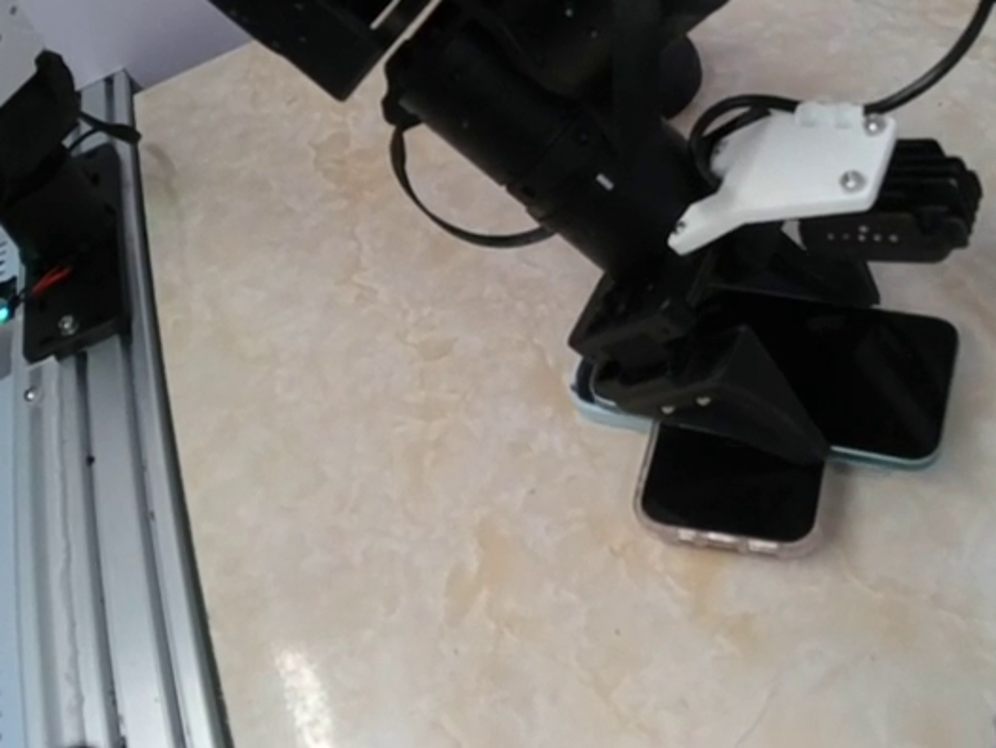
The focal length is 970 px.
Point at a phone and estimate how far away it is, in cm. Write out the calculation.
Location: (720, 493)
Edges: (640, 476), (819, 518)
Apparent size = sqrt((819 - 640)^2 + (518 - 476)^2) = 184 px
Actual size: about 7.2 cm
Distance from the camera = focal length * actual size / apparent size = 970 * 7.2 / 184 = 38.0 cm
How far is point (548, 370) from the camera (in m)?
0.45
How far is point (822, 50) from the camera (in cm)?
57.6
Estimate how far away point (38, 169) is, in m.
0.53
